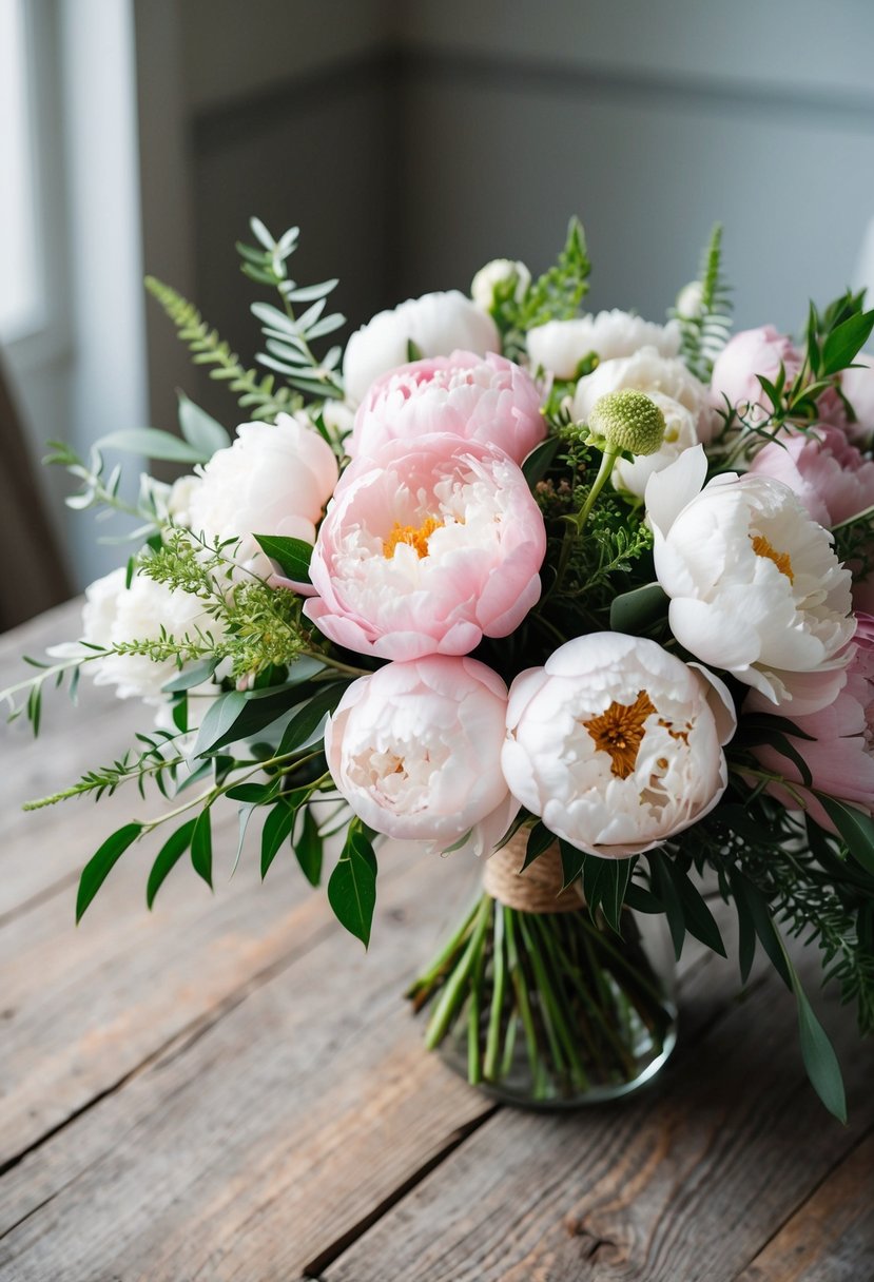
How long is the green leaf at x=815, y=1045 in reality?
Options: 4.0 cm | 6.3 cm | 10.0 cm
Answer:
10.0 cm
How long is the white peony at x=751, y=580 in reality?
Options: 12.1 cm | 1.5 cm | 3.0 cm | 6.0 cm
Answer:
12.1 cm
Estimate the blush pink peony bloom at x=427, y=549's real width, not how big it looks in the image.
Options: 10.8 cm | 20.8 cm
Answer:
10.8 cm
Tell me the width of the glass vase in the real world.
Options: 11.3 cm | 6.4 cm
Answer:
11.3 cm
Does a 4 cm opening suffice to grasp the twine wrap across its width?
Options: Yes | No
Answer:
No
